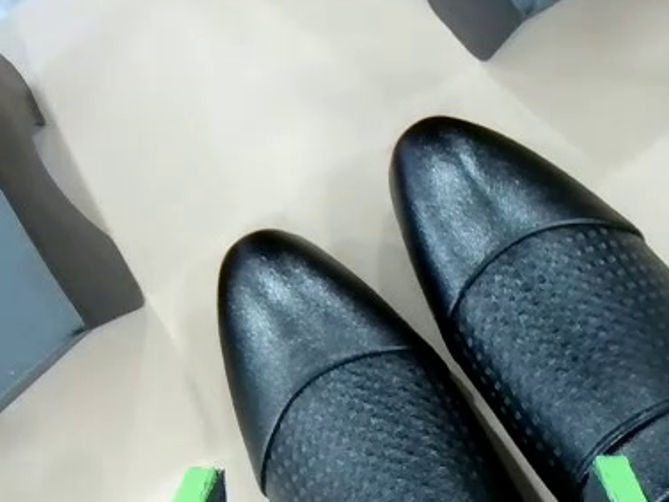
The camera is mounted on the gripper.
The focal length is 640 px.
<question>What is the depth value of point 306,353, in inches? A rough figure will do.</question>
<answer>9 in.</answer>
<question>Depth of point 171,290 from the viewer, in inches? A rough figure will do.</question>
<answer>11 in.</answer>
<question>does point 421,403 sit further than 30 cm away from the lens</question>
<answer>No.</answer>
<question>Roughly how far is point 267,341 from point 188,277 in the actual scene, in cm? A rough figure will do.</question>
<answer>7 cm.</answer>
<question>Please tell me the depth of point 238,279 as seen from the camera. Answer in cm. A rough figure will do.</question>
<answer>25 cm.</answer>
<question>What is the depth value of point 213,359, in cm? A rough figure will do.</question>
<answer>28 cm.</answer>
